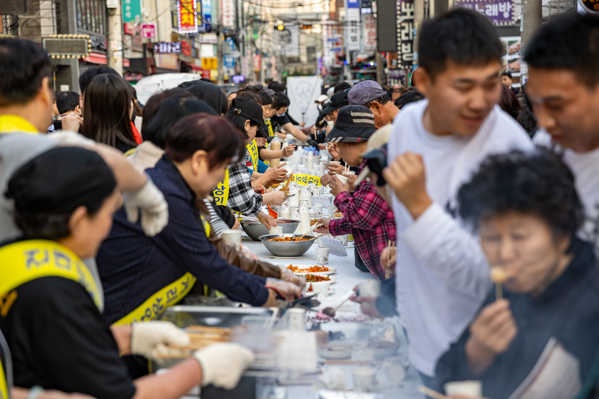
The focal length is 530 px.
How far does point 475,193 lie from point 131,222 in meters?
1.29

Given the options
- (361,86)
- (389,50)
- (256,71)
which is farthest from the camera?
(256,71)

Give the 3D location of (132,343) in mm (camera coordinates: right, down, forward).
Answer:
(-527, 454, 1680)

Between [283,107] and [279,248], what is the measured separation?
7.08m

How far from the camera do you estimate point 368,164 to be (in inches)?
69.9

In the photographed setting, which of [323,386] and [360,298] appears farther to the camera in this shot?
[360,298]

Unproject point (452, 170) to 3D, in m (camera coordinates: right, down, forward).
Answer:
(0.42, -0.08, 1.47)

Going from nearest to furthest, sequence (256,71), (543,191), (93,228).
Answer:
1. (543,191)
2. (93,228)
3. (256,71)

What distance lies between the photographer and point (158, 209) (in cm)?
172

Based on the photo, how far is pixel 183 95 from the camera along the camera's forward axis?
2.71 metres

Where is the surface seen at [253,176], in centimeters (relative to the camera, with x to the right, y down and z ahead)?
(-50, -25, 582)

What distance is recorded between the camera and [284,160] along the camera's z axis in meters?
8.90

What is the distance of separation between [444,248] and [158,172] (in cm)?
129

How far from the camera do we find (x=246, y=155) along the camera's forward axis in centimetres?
516

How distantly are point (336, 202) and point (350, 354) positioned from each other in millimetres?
1494

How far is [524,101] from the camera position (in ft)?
12.1

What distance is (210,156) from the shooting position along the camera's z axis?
2.13 metres

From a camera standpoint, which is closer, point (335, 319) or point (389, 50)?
point (335, 319)

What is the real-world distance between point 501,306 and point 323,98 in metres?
11.5

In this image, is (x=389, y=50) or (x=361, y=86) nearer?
(x=361, y=86)

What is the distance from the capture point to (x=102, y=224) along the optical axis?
4.63ft

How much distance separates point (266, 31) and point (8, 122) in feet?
217

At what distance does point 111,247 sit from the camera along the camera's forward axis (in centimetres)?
202
